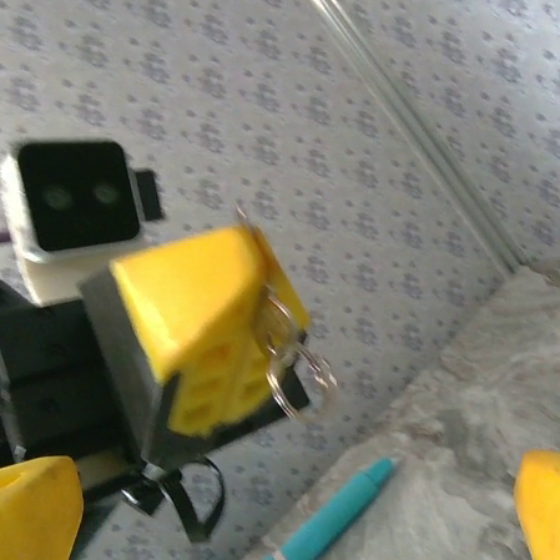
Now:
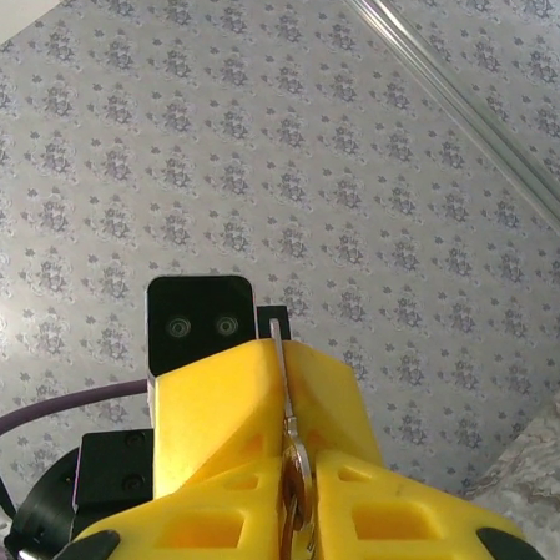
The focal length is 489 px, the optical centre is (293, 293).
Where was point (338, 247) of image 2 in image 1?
[254, 202]
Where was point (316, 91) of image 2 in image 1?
[240, 44]
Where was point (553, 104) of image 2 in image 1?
[458, 84]
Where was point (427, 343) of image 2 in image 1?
[332, 300]
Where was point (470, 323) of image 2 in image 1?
[373, 283]
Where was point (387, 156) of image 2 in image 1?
[306, 118]
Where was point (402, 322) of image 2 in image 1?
[310, 278]
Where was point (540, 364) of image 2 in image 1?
[431, 324]
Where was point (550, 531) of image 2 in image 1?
[429, 462]
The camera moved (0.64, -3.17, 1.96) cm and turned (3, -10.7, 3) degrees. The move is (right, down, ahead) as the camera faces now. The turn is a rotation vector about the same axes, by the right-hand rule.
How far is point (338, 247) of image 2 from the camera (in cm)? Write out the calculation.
Same point in image 1: (254, 202)
Lens distortion: small
Corrected for the turn = (254, 202) rotated by (-3, 10.7, -3) degrees = (342, 228)
Shift in y = 228 - 247 = -19 px
Pixels from centre = 228 - 293 = -65 px
Depth = (focal length × move down - pixels from centre × move ahead) / shift = (489 × (-3.17) - (-65) × 1.96) / (-19) = (-1550.13 - (-127.4)) / (-19) = -1422.73 / (-19) = 74.9 cm
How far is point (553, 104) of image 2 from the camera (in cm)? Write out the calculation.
Same point in image 1: (458, 84)
Lens distortion: small
Corrected for the turn = (458, 84) rotated by (-3, 10.7, -3) degrees = (551, 87)
Shift in y = 87 - 104 = -17 px
Pixels from centre = 87 - 293 = -206 px
Depth = (focal length × move down - pixels from centre × move ahead) / shift = (489 × (-3.17) - (-206) × 1.96) / (-17) = (-1550.13 - (-403.76)) / (-17) = -1146.37 / (-17) = 67.4 cm
